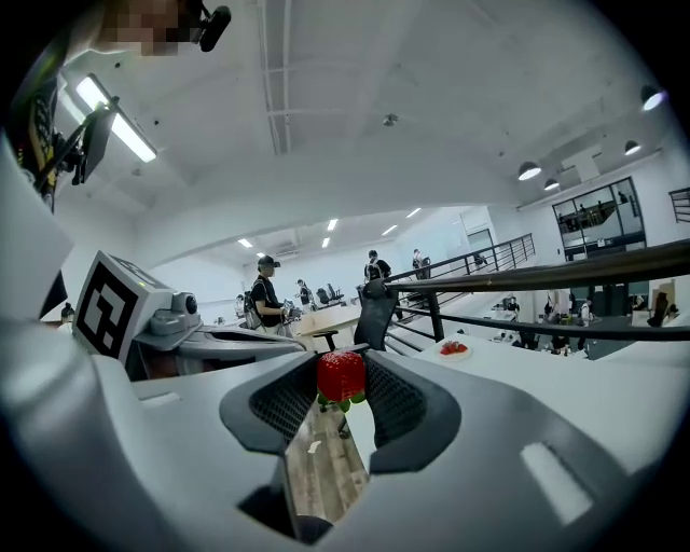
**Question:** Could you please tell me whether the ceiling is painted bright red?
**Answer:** No, the ceiling is white.

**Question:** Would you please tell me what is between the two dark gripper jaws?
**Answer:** A red strawberry-like object

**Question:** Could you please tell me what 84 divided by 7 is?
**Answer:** 84 divided by 7 is 12.

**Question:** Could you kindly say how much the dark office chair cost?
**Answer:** I'm sorry, but the photo can't show what the chair cost.

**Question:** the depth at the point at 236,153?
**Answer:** 1.94 m

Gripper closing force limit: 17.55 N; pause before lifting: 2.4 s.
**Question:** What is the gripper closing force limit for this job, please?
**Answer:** The gripper closing force limit is 17.55 N.

